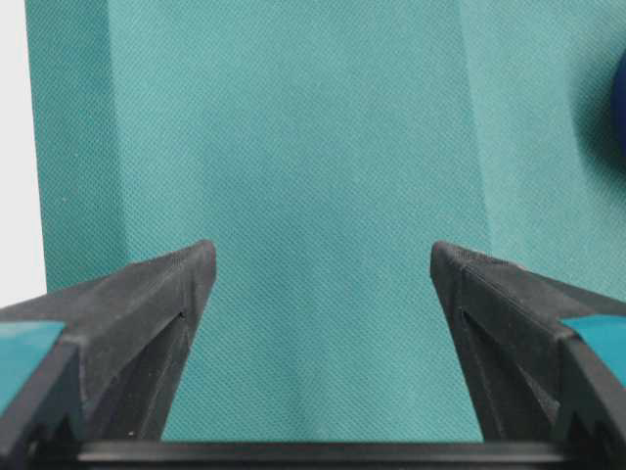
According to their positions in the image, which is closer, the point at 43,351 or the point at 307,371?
the point at 43,351

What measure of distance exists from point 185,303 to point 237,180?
0.259ft

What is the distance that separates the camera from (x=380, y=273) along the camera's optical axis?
211 millimetres

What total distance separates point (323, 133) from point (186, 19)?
0.064m

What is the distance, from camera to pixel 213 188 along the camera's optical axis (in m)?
0.215

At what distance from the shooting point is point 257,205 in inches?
8.44

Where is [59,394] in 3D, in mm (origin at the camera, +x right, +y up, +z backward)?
(-35, -23, -88)

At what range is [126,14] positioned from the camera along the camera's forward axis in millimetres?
221

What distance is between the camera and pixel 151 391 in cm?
13.0

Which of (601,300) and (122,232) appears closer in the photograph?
(601,300)

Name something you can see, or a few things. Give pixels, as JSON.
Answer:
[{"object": "blue roll", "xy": [620, 99]}]

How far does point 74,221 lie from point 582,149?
17.6 centimetres

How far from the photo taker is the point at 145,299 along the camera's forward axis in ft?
0.388

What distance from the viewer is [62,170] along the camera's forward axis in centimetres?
21.6

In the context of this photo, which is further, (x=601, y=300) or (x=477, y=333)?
(x=477, y=333)

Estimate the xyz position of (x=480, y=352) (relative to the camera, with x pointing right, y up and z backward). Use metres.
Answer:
(0.039, -0.026, -0.135)

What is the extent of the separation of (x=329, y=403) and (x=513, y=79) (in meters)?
0.128

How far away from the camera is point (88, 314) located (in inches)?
4.16
